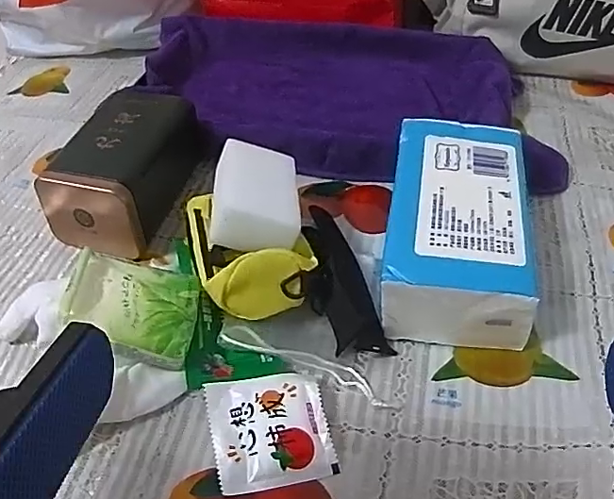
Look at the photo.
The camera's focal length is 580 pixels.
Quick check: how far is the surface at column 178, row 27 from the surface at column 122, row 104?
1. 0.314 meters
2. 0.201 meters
2.
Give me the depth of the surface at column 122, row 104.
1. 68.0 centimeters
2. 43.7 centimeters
2.
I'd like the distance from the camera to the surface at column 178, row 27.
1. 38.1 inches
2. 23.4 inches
2.
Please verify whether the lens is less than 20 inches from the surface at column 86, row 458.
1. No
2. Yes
2.
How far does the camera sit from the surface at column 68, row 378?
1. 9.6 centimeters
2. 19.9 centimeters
1.
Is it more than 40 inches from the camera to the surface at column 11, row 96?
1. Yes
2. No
2.
